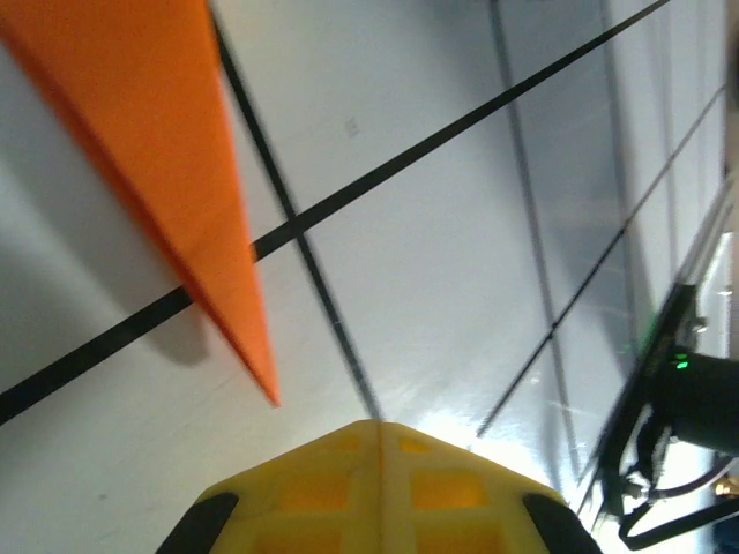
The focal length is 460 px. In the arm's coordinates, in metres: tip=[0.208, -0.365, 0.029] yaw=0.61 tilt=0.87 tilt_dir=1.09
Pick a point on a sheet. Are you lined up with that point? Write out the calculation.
Sheet: pixel (151, 139)
Spot straight below the gripper: (313, 419)
Error right in the image ~ -0.035 m
Error up in the image ~ 0.058 m
Image right, in the arm's axes = (cos(yaw), sin(yaw)) = (cos(0.61), sin(0.61)) = (0.820, 0.573)
Image up, in the arm's axes = (-sin(yaw), cos(yaw)) = (-0.573, 0.820)
Move = error right * image right + error up * image up = -0.035 * (0.820, 0.573) + 0.058 * (-0.573, 0.820) = (-0.062, 0.028) m
Goal = tip + move = (0.208, -0.365) + (-0.062, 0.028) = (0.146, -0.337) m
Length of the move = sqrt((-0.062)**2 + 0.028**2) = 0.068 m
Lined up (within 0.02 m)? 0.068 >= 0.02, so no
